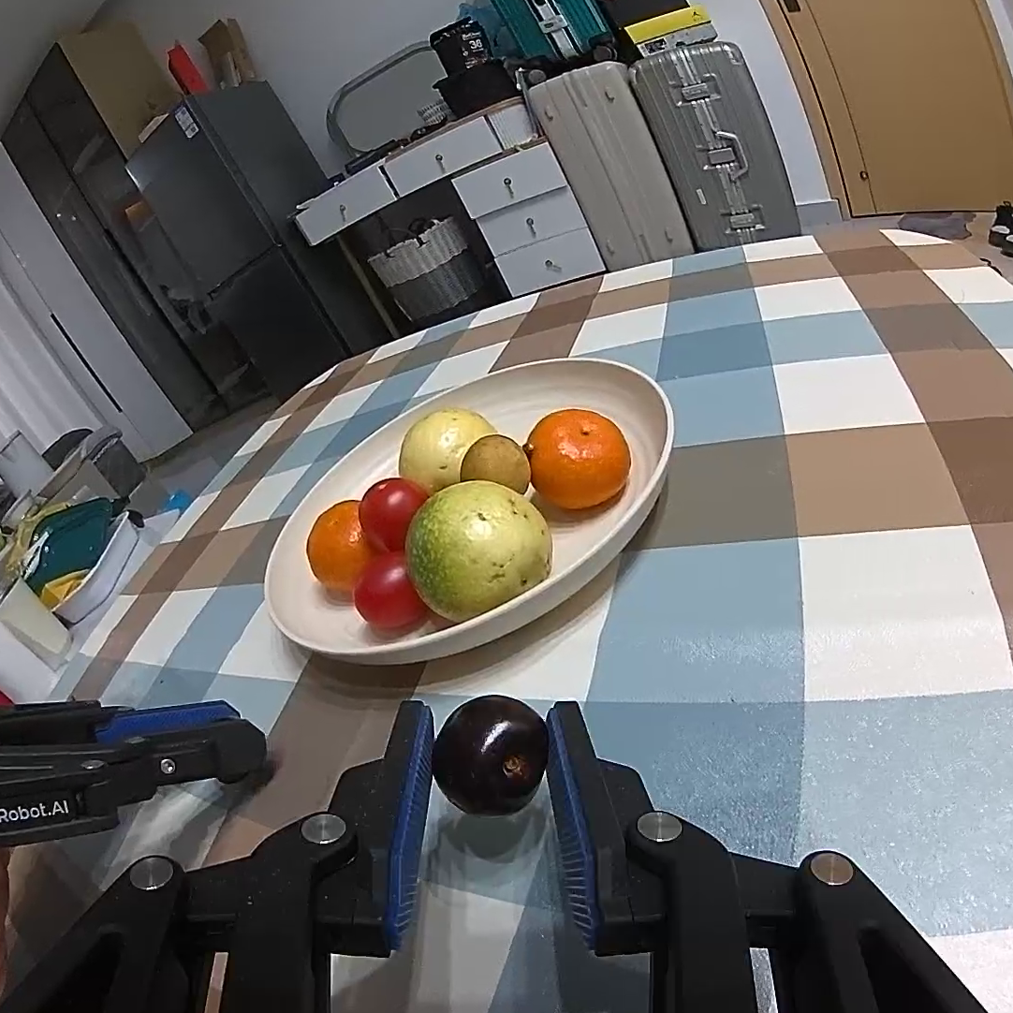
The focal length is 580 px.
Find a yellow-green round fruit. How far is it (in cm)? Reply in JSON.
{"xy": [493, 457], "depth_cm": 20.5}
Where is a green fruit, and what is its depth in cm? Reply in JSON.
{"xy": [477, 542], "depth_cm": 17.3}
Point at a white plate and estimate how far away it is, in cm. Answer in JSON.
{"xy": [514, 398], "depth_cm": 30.5}
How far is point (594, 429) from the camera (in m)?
0.21
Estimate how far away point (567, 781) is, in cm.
9.4
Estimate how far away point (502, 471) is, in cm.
20.4
